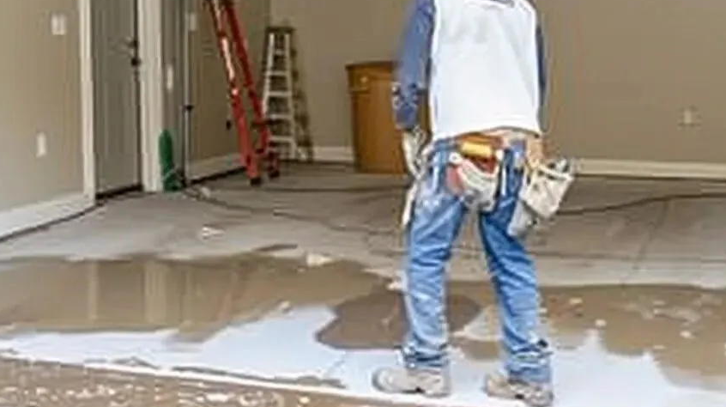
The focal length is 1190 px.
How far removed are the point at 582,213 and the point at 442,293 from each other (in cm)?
375

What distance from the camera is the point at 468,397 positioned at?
3.68 metres

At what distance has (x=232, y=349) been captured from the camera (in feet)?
14.0

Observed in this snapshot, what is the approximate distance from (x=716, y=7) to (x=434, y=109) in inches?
230

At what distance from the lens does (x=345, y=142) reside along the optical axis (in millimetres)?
9910

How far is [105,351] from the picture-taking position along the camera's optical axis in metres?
4.25

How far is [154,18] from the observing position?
8.20 m

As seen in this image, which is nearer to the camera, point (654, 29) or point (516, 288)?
point (516, 288)

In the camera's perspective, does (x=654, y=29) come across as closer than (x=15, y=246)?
No

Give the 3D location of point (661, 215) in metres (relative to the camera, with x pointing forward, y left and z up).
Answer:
(7.23, -1.83, -0.07)

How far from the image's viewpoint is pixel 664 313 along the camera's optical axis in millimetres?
4760

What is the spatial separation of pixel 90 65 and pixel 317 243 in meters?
2.11

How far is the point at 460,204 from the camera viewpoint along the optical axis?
3520 mm

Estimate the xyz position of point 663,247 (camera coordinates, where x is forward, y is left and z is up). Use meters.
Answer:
(6.18, -1.57, -0.23)

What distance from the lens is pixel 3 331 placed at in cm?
453

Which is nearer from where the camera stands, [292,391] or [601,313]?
[292,391]

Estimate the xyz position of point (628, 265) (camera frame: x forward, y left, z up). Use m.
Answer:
(5.70, -1.28, -0.30)

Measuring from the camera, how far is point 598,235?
651 centimetres

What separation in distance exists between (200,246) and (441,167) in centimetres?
297

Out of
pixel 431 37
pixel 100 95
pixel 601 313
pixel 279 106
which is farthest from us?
pixel 279 106

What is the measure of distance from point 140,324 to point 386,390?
1295 millimetres

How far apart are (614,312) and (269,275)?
1.64 meters

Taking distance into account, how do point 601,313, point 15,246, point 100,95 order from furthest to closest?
point 100,95 > point 15,246 > point 601,313
